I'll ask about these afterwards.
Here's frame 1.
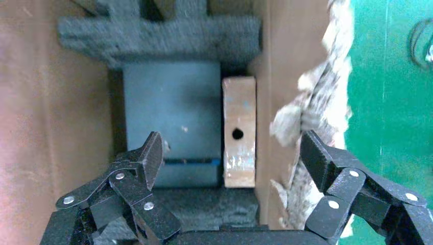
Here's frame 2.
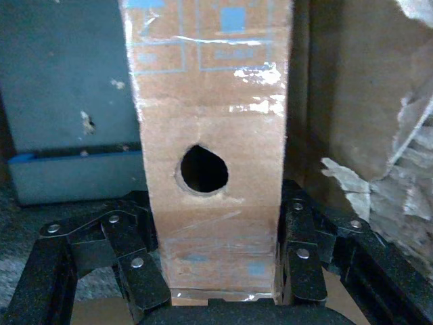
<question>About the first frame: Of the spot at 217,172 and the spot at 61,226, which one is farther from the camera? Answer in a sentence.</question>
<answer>My answer is the spot at 217,172.</answer>
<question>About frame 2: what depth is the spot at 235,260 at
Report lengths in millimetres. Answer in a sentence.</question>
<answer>It's 124 millimeters away.</answer>
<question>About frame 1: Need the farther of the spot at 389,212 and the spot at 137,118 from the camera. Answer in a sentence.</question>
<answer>The spot at 137,118 is the more distant one.</answer>
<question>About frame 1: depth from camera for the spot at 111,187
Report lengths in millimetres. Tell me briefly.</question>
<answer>98 millimeters from the camera.</answer>
